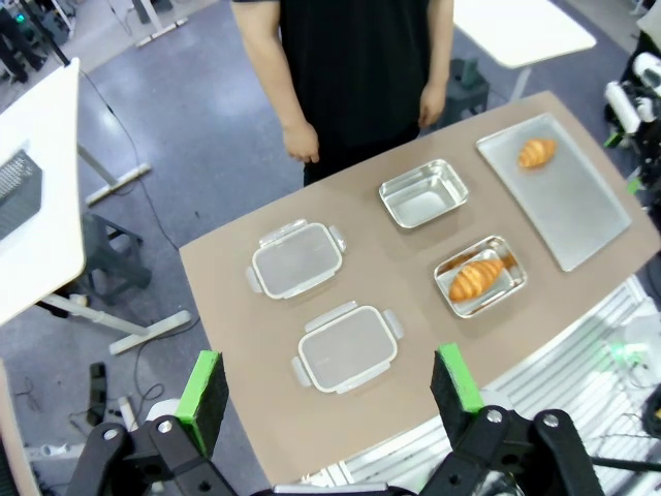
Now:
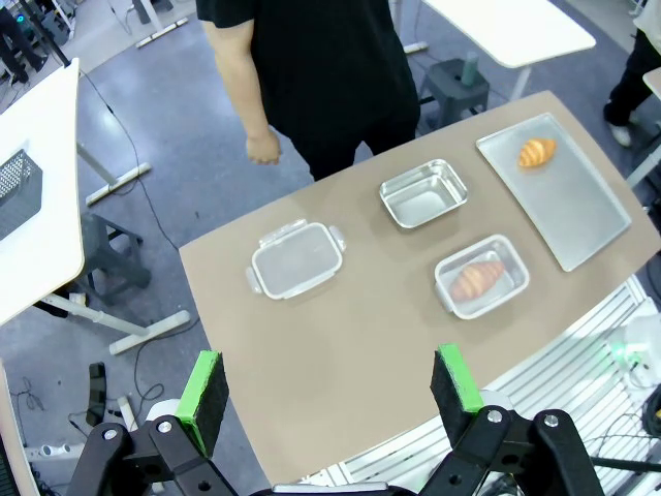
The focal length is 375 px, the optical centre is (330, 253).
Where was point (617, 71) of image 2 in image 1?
[617, 71]
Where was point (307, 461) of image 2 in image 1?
[307, 461]
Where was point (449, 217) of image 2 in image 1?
[449, 217]
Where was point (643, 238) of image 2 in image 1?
[643, 238]
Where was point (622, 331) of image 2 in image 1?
[621, 331]
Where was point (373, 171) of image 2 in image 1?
[372, 171]
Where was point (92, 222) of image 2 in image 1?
[92, 222]
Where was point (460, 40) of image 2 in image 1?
[461, 41]
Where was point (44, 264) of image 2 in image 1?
[45, 263]
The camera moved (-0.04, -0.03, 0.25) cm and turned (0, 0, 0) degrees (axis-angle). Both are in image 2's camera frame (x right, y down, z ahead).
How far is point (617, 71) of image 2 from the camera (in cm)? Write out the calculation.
Match in image 1: (617, 71)
Lens distortion: too large to triangulate
Estimated depth ≈ 216.1 cm
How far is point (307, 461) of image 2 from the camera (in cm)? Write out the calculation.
Match in image 1: (307, 461)
Lens distortion: too large to triangulate
Estimated depth ≈ 68.0 cm
